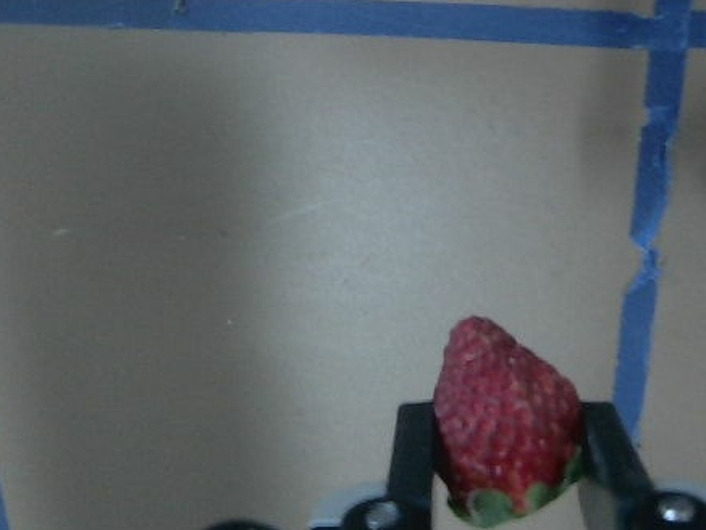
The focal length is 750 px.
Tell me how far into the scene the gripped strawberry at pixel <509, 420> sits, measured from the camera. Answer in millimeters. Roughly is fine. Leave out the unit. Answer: 137
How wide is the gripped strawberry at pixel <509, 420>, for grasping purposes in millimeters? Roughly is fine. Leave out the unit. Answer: 27
